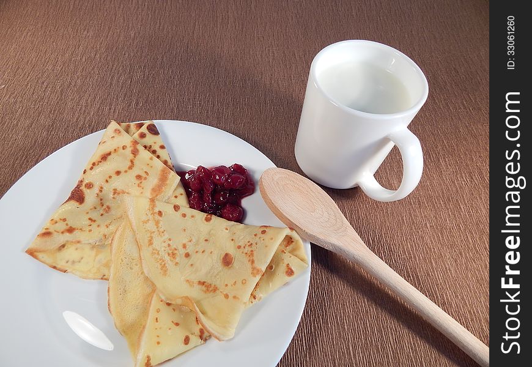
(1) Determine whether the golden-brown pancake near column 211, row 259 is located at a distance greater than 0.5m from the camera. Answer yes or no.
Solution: No
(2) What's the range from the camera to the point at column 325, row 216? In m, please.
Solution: 0.351m
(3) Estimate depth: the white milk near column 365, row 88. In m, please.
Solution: 0.368m
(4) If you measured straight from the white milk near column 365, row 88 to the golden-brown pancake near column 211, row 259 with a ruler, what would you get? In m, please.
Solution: 0.170m
